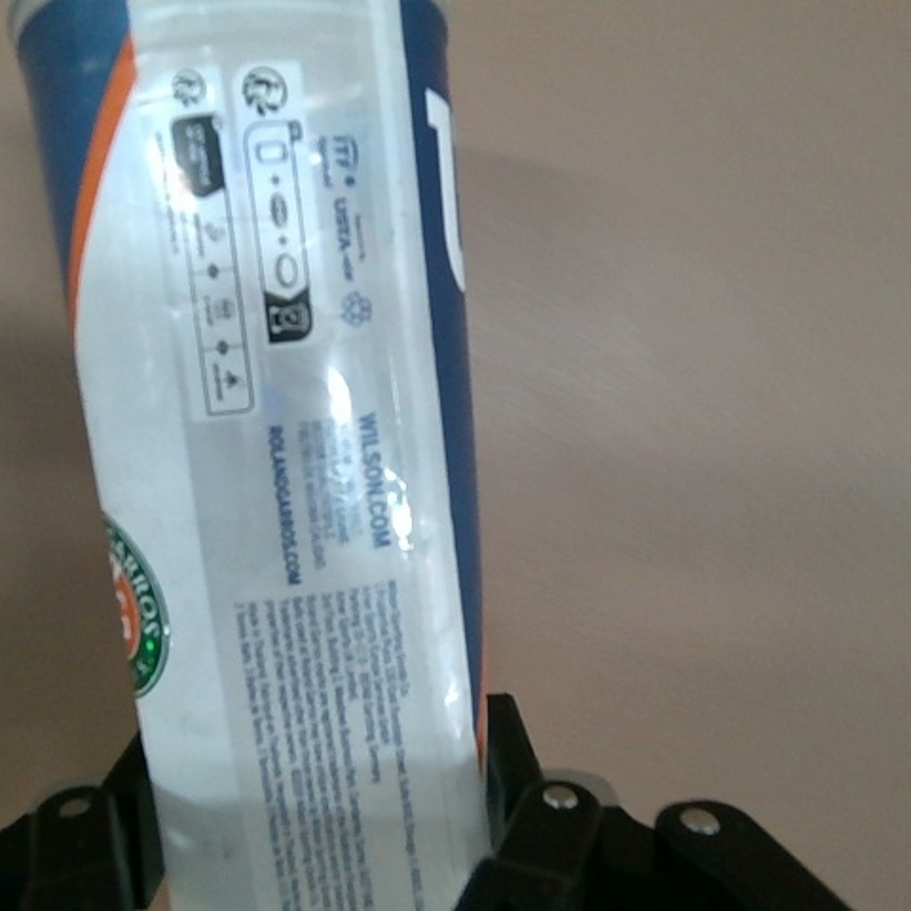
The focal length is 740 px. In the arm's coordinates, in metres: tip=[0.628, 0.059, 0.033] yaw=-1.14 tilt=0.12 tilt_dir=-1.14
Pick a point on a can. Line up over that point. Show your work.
Can: at (289, 418)
Spot straight below the gripper: (337, 725)
Offset right in the image ≈ -0.009 m
Offset up in the image ≈ 0.071 m
Image right, in the arm's axes = (cos(yaw), sin(yaw)) = (cos(-1.14), sin(-1.14)) = (0.418, -0.909)
Image up, in the arm's axes = (-sin(yaw), cos(yaw)) = (0.909, 0.418)
Move = offset right × image right + offset up × image up = -0.009 × (0.418, -0.909) + 0.071 × (0.909, 0.418) = (0.061, 0.038) m
Goal = tip + move = (0.628, 0.059) + (0.061, 0.038) = (0.689, 0.097) m
Length of the move = √(0.061² + 0.038²) = 0.072 m
Lined up to begin with (within 0.02 m)? 0.072 ≥ 0.02, so no
